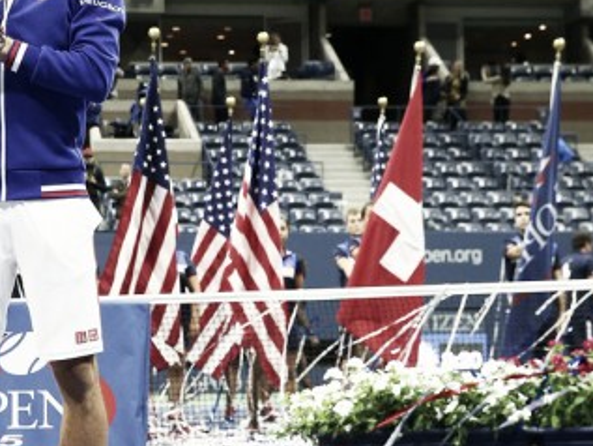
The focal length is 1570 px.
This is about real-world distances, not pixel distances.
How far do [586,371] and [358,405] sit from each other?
121 centimetres

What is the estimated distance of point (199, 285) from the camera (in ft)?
47.6

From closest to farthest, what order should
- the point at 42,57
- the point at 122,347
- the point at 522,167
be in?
the point at 42,57, the point at 122,347, the point at 522,167

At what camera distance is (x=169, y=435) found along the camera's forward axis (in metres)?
11.4

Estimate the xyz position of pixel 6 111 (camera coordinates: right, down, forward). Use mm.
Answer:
(-904, -347, 4864)

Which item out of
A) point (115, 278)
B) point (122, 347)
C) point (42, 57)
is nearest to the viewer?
point (42, 57)

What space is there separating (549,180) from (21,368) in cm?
456

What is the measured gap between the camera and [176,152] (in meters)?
27.7

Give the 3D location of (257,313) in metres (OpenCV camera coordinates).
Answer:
(-0.29, 0.66, 11.50)

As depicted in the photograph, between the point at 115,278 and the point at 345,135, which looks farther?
the point at 345,135

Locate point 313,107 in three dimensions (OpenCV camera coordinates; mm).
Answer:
(352, -2425, 33165)

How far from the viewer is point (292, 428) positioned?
8395 mm

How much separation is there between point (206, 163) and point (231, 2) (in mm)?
12526

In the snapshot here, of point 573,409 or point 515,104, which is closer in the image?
point 573,409

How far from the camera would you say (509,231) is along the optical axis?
23725mm

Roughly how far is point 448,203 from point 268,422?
1386 centimetres

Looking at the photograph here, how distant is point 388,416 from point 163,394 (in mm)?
3798

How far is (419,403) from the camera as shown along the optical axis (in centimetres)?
810

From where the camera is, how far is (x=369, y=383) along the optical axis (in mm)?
8146

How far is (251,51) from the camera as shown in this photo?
38.3m

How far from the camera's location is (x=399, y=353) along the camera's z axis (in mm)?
10564

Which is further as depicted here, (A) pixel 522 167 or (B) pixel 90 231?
(A) pixel 522 167

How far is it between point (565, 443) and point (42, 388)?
8.98 ft
